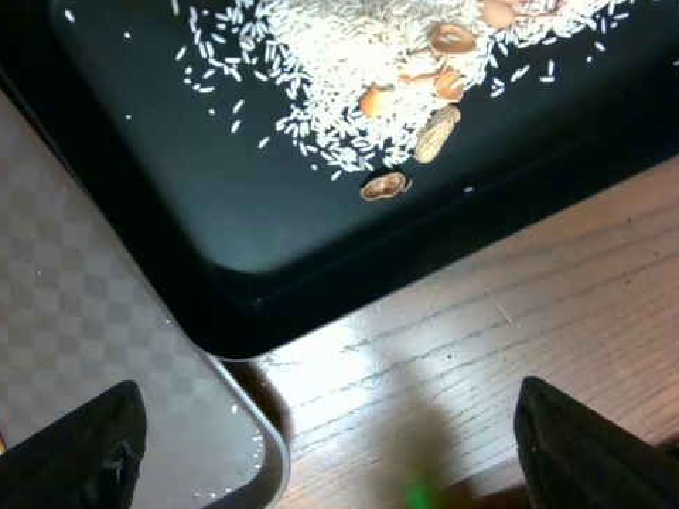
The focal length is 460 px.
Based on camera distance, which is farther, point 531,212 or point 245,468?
point 245,468

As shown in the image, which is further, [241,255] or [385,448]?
[385,448]

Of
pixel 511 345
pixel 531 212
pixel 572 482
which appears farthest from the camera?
pixel 511 345

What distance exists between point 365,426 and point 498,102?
0.189 metres

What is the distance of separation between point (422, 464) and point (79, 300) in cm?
21.7

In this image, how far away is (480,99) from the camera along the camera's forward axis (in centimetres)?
21.0

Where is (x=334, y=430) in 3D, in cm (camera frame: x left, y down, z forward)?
(0.3, 10.3, 26.9)

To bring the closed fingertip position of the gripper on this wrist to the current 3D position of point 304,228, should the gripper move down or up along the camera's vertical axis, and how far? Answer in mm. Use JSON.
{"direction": "up", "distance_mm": 47}

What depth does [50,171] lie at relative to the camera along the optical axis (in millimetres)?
210

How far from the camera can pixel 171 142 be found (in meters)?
0.209

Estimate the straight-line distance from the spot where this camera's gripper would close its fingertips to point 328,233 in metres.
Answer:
0.140

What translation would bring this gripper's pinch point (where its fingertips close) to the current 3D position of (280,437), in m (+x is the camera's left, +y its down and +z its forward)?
(0.028, 0.065, 0.154)

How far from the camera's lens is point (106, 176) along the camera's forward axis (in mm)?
191

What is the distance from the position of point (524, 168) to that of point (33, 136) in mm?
231

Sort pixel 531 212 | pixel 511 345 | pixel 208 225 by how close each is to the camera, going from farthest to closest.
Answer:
pixel 511 345 > pixel 208 225 > pixel 531 212

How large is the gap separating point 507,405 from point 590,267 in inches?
3.59

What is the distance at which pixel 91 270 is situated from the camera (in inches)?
8.92

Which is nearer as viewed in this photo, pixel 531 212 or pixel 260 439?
pixel 531 212

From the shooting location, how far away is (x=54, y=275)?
0.742 feet

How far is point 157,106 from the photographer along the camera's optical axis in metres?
0.204

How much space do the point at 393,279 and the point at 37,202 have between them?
0.569ft

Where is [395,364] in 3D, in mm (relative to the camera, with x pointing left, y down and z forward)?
(-31, 61, 257)

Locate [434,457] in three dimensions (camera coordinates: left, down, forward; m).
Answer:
(-0.058, 0.123, 0.280)

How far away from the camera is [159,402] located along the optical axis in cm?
25.3

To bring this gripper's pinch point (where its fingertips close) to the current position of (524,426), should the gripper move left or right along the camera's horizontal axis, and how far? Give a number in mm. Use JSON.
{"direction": "right", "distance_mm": 41}

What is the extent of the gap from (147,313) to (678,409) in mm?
309

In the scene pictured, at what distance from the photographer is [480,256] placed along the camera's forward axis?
239mm
